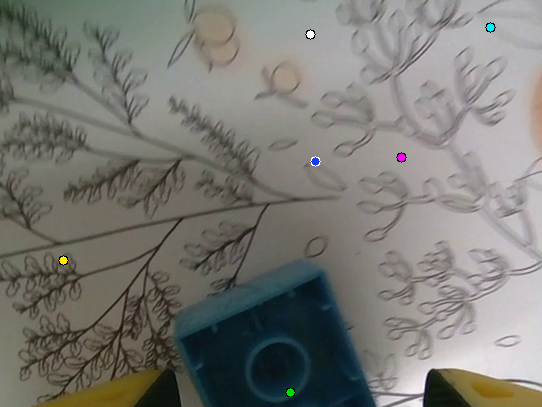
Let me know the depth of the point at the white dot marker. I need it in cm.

The depth of the point at the white dot marker is 11.4cm.

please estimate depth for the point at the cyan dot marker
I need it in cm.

Looking through the camera, the point at the cyan dot marker is about 12.2cm away.

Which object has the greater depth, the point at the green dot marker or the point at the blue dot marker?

Of the two, the point at the green dot marker and the point at the blue dot marker, the farther is the point at the blue dot marker.

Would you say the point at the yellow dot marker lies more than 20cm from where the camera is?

no

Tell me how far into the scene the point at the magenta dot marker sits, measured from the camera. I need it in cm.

The distance between the lens and the point at the magenta dot marker is 11.8cm.

